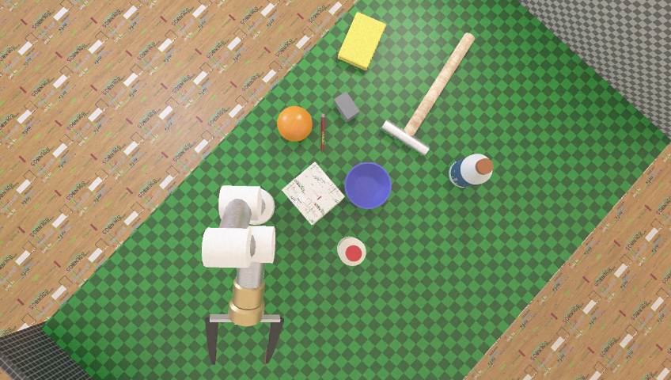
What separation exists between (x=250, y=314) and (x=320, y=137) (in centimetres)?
41.2

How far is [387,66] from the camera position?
3.301 feet

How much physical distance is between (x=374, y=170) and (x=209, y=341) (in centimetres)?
46.9

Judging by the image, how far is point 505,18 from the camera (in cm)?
102.1

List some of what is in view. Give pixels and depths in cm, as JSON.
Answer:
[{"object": "block", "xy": [346, 106], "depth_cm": 96.6}, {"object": "bottle", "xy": [471, 170], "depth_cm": 87.9}, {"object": "hammer", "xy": [428, 101], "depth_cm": 97.7}, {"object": "box", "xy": [313, 193], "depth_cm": 77.3}]

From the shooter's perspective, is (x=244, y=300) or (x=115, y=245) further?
(x=115, y=245)

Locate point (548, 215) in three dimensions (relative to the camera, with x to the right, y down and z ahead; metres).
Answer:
(0.467, 0.056, 0.994)

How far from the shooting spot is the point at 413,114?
0.987 metres

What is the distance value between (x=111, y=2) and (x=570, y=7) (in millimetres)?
1683

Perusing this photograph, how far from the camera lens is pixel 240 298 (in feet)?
2.437

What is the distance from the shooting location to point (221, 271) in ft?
3.167

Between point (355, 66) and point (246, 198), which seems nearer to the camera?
point (246, 198)

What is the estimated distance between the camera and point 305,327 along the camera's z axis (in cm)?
96.2

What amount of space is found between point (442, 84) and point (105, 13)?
150.2 cm

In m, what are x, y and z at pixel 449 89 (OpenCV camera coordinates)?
(0.252, -0.222, 1.006)

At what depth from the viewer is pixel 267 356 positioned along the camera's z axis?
82.5 centimetres

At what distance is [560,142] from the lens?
1.006m

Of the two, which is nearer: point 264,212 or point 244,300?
point 244,300
